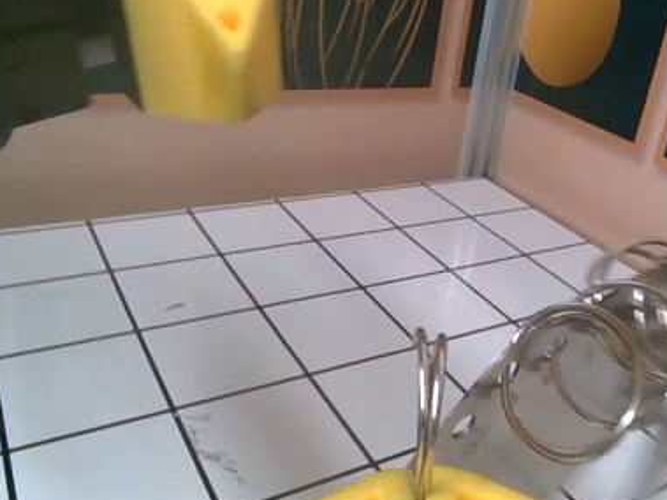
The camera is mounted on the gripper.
Input: Give the depth of the spot at pixel x=111, y=379 relative to the camera.
Output: 19.8 inches.
Input: Which one is less deep in the scene, the spot at pixel x=400, y=129 or the spot at pixel x=308, y=296?
Output: The spot at pixel x=308, y=296 is closest.
Input: Is the spot at pixel x=520, y=236 nearer to the point the photo was taken from than the spot at pixel x=138, y=423? Reply YES or NO.
Output: NO.
Input: What is the direct line distance between the spot at pixel x=520, y=236 and the spot at pixel x=453, y=64?
Output: About 10.6 inches.
